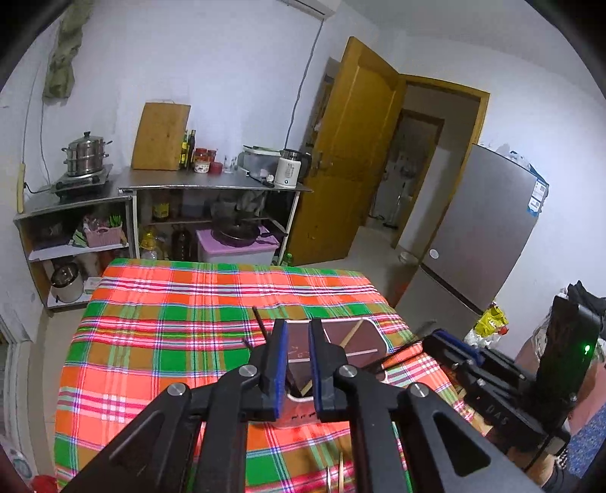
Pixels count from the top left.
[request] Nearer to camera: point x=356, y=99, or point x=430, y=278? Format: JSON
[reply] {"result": "point x=430, y=278"}
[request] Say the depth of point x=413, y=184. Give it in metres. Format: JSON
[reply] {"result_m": 3.60}
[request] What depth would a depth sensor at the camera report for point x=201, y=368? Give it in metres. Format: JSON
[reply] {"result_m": 0.32}
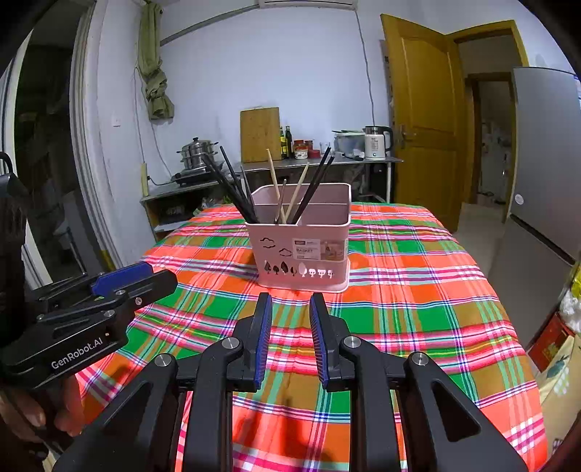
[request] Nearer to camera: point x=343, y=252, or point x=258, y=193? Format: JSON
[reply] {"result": "point x=343, y=252"}
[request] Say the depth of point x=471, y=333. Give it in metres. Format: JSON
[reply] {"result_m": 0.20}
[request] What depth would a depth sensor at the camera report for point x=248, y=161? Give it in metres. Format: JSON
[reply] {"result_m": 1.68}
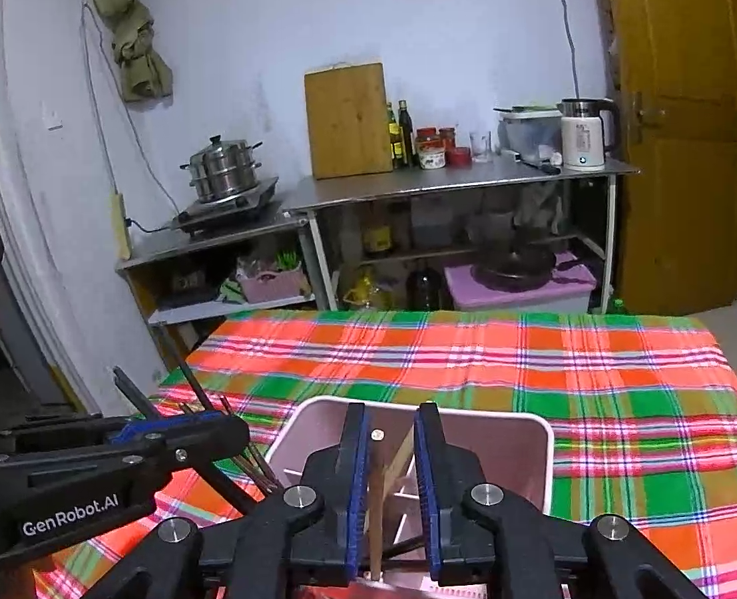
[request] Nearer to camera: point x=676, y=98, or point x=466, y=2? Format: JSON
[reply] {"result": "point x=676, y=98"}
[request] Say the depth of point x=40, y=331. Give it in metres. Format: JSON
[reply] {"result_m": 1.05}
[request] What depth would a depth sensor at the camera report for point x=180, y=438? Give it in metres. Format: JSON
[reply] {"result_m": 0.14}
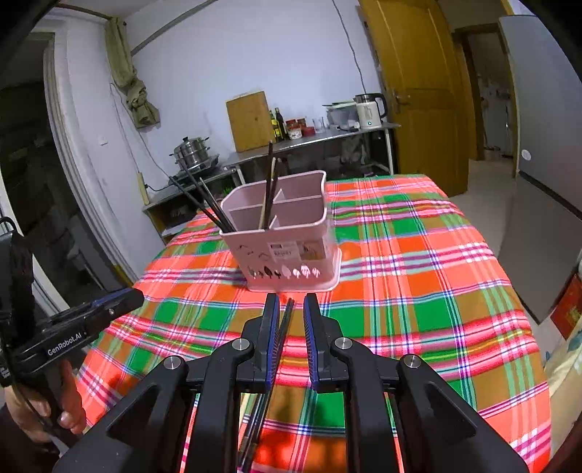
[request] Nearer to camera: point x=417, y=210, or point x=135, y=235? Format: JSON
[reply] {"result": "point x=417, y=210"}
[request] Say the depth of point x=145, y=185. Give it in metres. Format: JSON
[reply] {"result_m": 1.32}
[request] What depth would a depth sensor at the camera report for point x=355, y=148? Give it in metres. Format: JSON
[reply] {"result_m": 1.59}
